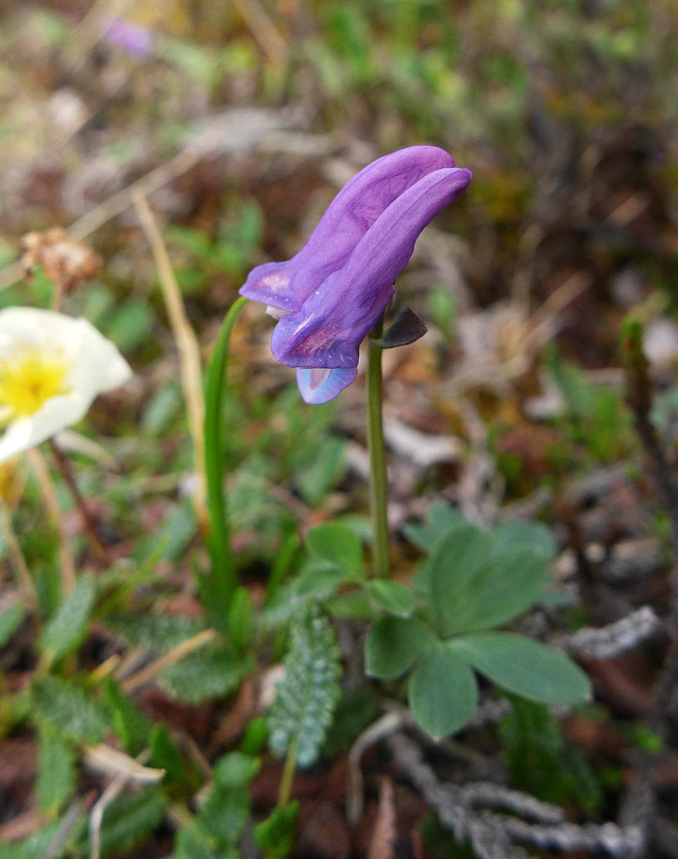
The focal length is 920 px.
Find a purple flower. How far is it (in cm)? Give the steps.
Position in the image: (353, 264)
Edge pixels: (286, 364), (432, 146)
Size in the image = sqrt((432 - 286)**2 + (364 - 146)**2) = 262 px
Real size ~ 1.7 cm
Distance = focal length * real size / size in the image = 920 * 1.7 / 262 = 6.0 cm
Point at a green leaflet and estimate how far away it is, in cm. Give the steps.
Position in the image: (306, 688)
Edge pixels: (297, 764), (318, 609)
Size in the image = sqrt((318 - 297)**2 + (764 - 609)**2) = 156 px
Real size ~ 1.2 cm
Distance = focal length * real size / size in the image = 920 * 1.2 / 156 = 7.1 cm
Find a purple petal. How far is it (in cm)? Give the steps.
Position in the image: (343, 227)
Edge pixels: (255, 300), (435, 146)
Size in the image = sqrt((435 - 255)**2 + (300 - 146)**2) = 237 px
Real size ~ 1.5 cm
Distance = focal length * real size / size in the image = 920 * 1.5 / 237 = 5.8 cm
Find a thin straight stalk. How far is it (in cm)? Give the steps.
Position in the image: (377, 459)
Edge pixels: (377, 322), (380, 577)
Size in the image = sqrt((380 - 377)**2 + (577 - 322)**2) = 255 px
Real size ~ 1.8 cm
Distance = focal length * real size / size in the image = 920 * 1.8 / 255 = 6.5 cm
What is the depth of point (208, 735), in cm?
8.2
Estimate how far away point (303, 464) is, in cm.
10.5
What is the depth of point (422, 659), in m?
0.070
